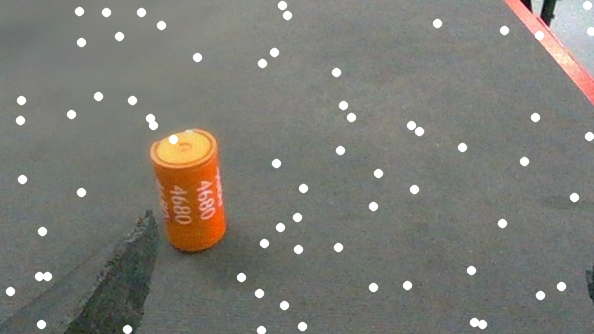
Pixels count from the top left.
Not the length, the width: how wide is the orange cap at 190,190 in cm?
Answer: 4.1cm.
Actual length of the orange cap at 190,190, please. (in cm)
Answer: 8.9cm.
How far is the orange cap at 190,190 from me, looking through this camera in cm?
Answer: 36.0cm.
